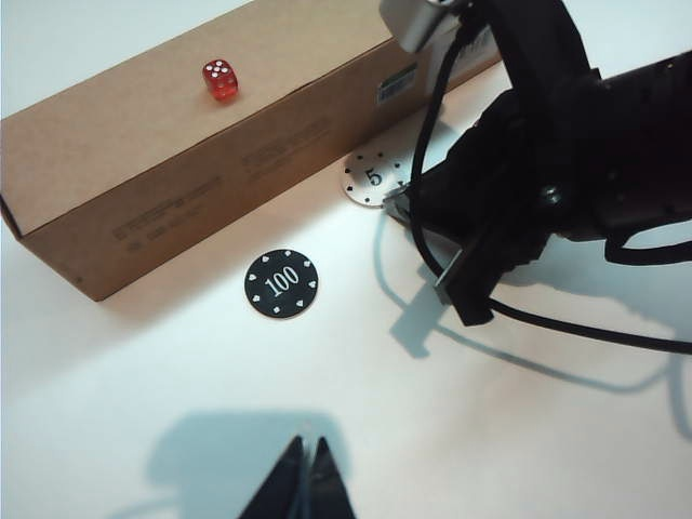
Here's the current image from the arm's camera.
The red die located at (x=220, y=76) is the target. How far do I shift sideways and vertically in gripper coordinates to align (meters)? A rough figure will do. The alignment correction needed for the red die located at (x=220, y=76) in gripper coordinates is 0.05 meters left and 0.05 meters up.
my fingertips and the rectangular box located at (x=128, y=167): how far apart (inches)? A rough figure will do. 6 inches from the fingertips.
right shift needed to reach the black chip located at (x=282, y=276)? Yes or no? No.
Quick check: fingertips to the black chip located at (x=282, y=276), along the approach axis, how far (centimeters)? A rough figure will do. 16 centimeters from the fingertips.
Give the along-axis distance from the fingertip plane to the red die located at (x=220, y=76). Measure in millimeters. Estimated 163 millimeters.
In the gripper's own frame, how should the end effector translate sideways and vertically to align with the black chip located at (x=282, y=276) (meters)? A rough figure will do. The gripper should go 0.03 meters left and 0.05 meters down.
